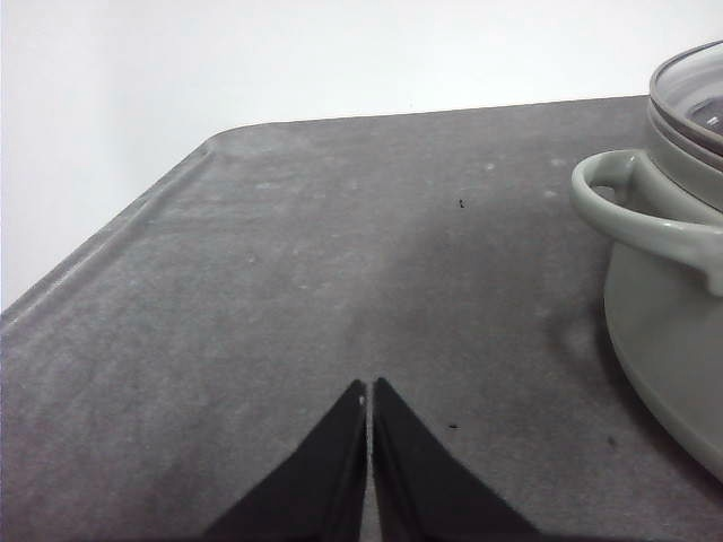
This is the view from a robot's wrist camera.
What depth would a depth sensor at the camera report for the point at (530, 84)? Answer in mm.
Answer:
678 millimeters
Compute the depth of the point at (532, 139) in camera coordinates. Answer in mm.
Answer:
593 millimeters
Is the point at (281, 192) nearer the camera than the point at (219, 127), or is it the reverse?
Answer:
the point at (281, 192)
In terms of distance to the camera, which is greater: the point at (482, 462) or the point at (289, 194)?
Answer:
the point at (289, 194)
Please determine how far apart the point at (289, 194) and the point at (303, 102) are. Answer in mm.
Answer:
245 millimeters
